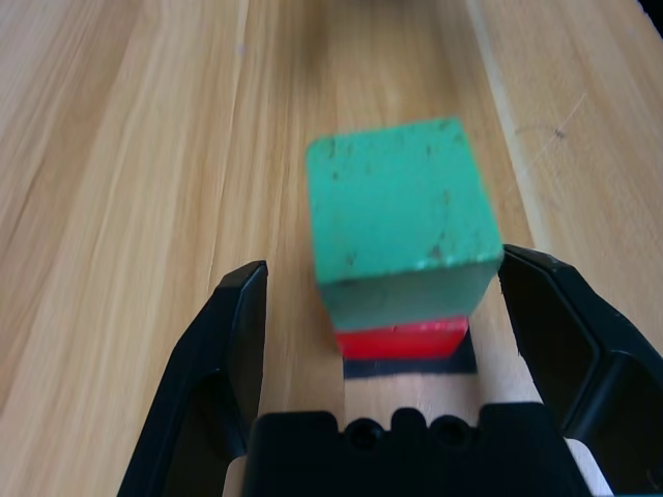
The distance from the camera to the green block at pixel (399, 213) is 9.0 centimetres.
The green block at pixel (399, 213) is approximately 3.9 centimetres in width.
